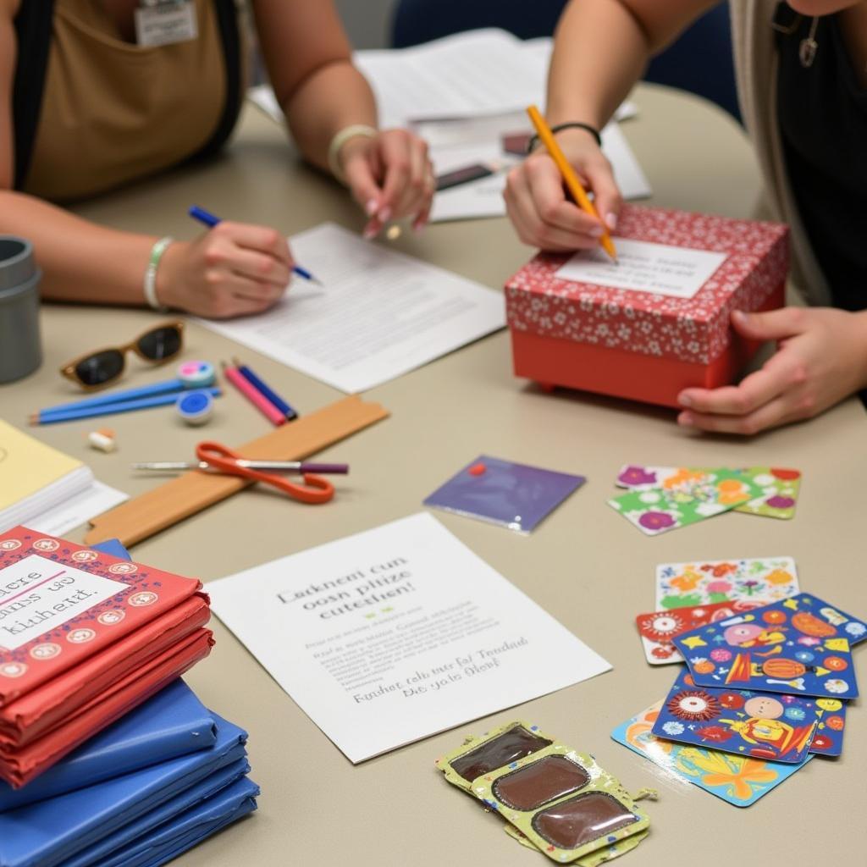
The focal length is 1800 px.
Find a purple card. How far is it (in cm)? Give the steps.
Location: (504, 493)
Endpoints: (426, 499), (585, 480)
Apparent size = √((585 − 426)² + (499 − 480)²) = 160 px
Real size ≈ 12.7 cm
Depth = focal length × real size ÷ apparent size = 1800 × 12.7 ÷ 160 = 142.9 cm
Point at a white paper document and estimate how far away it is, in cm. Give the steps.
Location: (398, 635)
Endpoints: (214, 610), (610, 665)
Apparent size = √((610 − 214)² + (665 − 610)²) = 400 px
Real size ≈ 28.3 cm
Depth = focal length × real size ÷ apparent size = 1800 × 28.3 ÷ 400 = 127.3 cm
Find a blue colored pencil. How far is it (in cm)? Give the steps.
Location: (112, 408)
Endpoints: (30, 421), (219, 391)
Apparent size = √((219 − 30)² + (421 − 391)²) = 191 px
Real size ≈ 16.6 cm
Depth = focal length × real size ÷ apparent size = 1800 × 16.6 ÷ 191 = 156.4 cm
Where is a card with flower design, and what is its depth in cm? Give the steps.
Location: (703, 762)
Endpoints: (613, 731), (774, 786)
Apparent size = √((774 − 613)² + (786 − 731)²) = 170 px
Real size ≈ 10.9 cm
Depth = focal length × real size ÷ apparent size = 1800 × 10.9 ÷ 170 = 115.4 cm
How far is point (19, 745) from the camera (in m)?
1.04
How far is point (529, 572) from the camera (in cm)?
132.7
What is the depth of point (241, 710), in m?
1.21
